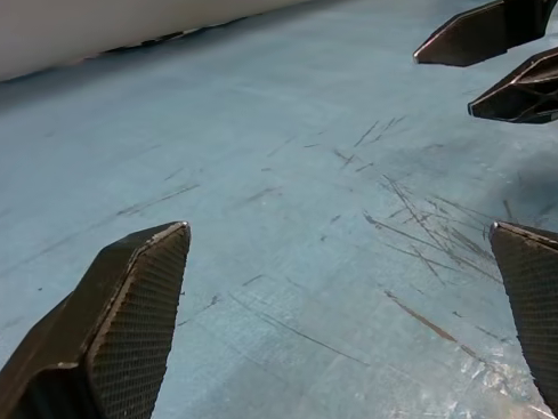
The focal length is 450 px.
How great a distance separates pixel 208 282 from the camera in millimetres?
181

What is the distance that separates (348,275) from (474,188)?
0.293 ft

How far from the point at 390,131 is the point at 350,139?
2.7cm

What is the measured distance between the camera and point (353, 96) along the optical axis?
340mm

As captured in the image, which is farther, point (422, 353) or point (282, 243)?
point (282, 243)

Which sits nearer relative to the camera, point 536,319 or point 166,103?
point 536,319

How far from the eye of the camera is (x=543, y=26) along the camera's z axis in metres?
0.22

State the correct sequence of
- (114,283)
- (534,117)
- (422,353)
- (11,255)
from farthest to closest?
1. (11,255)
2. (534,117)
3. (422,353)
4. (114,283)

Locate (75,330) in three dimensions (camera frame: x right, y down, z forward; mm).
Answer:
(-29, 17, 65)

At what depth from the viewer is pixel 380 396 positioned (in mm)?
130

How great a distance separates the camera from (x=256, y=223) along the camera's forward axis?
0.699 feet

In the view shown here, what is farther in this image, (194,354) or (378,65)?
(378,65)

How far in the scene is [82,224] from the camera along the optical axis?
0.23m

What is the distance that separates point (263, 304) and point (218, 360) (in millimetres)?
27

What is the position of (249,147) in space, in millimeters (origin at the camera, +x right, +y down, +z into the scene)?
(-18, -39, 284)

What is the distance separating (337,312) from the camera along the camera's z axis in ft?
0.52

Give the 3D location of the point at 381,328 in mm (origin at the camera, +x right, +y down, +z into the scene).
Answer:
(35, 41, 151)

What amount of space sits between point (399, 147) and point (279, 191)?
0.266ft

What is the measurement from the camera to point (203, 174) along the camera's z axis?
0.26 metres

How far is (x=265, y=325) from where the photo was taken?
6.23 inches

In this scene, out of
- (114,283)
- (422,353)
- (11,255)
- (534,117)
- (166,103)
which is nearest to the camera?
(114,283)

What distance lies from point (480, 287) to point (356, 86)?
0.773ft

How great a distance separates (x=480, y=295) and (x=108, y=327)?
13.5cm
